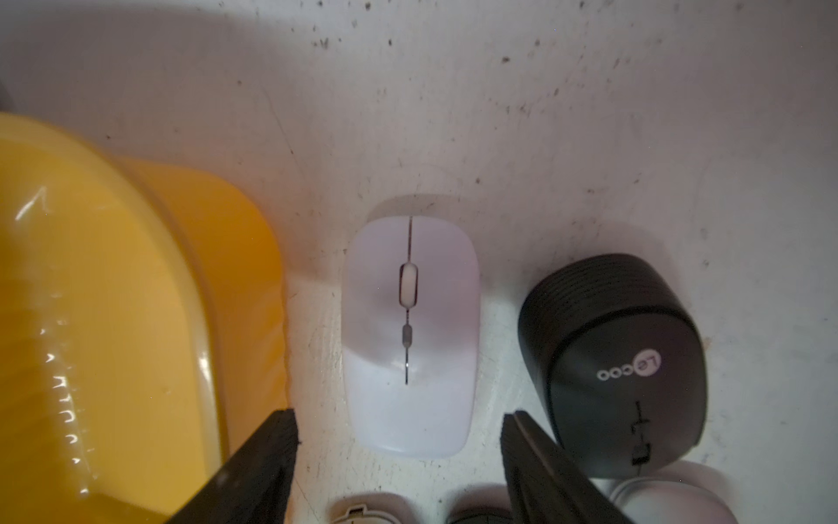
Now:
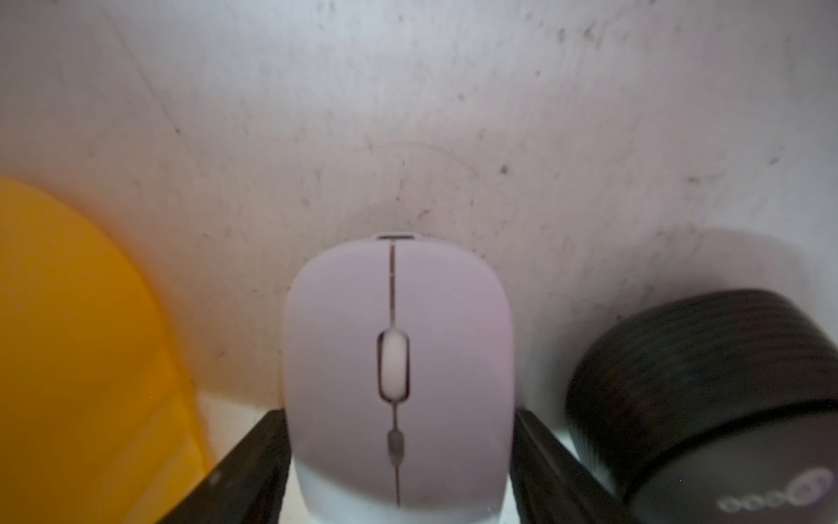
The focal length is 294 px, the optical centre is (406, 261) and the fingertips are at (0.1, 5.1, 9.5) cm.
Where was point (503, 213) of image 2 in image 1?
[477, 207]
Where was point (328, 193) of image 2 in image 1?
[374, 191]
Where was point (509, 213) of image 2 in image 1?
[481, 207]
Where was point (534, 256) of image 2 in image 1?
[497, 235]
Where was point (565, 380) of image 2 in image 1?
[516, 317]
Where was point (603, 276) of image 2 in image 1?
[541, 249]
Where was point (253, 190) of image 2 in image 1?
[330, 188]
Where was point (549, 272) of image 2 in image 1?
[507, 246]
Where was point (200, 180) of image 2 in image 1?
[300, 181]
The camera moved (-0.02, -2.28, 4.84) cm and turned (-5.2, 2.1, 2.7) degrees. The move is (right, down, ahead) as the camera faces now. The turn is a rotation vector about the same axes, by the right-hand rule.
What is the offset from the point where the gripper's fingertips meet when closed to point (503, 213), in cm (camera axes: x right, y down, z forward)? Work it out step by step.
Match in image 1: (477, 207)
Lens distortion: small
With the camera's turn undone = (477, 207) rotated by (5.2, -2.1, -2.7) degrees = (464, 176)
Shift in x = 464 - 503 = -39 px
Pixels from centre = 464 - 406 = 58 px
Depth = (focal length * move right - pixels from centre * move ahead) / shift = (294 * (-0.02) - 58 * 4.84) / (-39) = (-5.88 - 280.72) / (-39) = -286.6 / (-39) = 7.3 cm
Right of the camera = (x - centre x) * depth / focal length = (503 - 406) * 7.3 / 294 = 2.4 cm
Down from the camera = (y - centre y) * depth / focal length = (213 - 261) * 7.3 / 294 = -1.2 cm
Offset = (right, down, depth) - fingertips = (2.4, -1.2, 7.3) - (0.1, 5.1, 9.5) = (2.3, -6.3, -2.2) cm
Between the fingers? no
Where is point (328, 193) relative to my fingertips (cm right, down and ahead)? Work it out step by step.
Match in image 1: (374, 191)
Lens distortion: small
With the camera's turn undone = (374, 191) rotated by (5.2, -2.1, -2.7) degrees = (358, 164)
Shift in x = 358 - 328 = 30 px
Pixels from centre = 358 - 406 = -48 px
Depth = (focal length * move right - pixels from centre * move ahead) / shift = (294 * (-0.02) - (-48) * 4.84) / 30 = (-5.88 - (-232.32)) / 30 = 226.44 / 30 = 7.5 cm
Right of the camera = (x - centre x) * depth / focal length = (328 - 406) * 7.5 / 294 = -2.0 cm
Down from the camera = (y - centre y) * depth / focal length = (193 - 261) * 7.5 / 294 = -1.7 cm
Offset = (right, down, depth) - fingertips = (-2.0, -1.7, 7.5) - (0.1, 5.1, 9.5) = (-2.1, -6.8, -2.0) cm
Between the fingers? no
